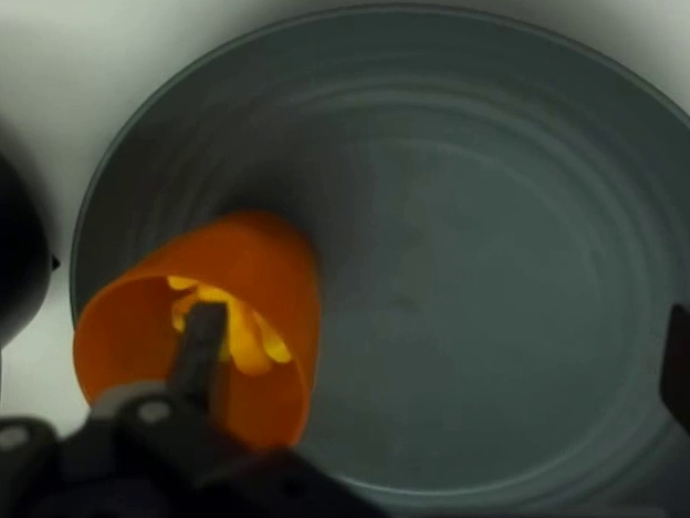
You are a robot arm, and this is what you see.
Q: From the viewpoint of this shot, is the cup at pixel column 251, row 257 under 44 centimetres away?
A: yes
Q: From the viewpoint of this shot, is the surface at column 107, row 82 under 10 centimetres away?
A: no
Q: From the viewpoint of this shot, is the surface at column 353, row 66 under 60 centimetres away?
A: yes
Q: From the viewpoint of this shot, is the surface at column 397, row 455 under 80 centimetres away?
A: yes
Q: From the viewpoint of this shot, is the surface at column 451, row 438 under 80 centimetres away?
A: yes
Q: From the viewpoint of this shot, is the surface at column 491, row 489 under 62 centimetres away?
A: yes
